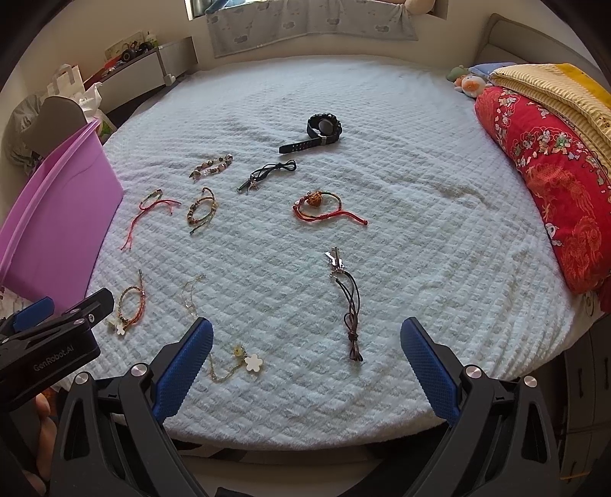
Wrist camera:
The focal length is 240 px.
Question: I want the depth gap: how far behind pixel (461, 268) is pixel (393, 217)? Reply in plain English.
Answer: Around 1.8 inches deeper.

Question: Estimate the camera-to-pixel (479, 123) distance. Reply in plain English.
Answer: The camera is 20.3 inches from pixel (479, 123).

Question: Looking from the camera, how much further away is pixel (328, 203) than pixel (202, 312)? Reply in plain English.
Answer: I'd say 2.9 inches.

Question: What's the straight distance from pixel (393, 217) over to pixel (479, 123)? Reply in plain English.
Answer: I'd say 24.5 inches.

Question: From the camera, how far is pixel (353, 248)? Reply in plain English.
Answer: Looks like 11.3 inches.

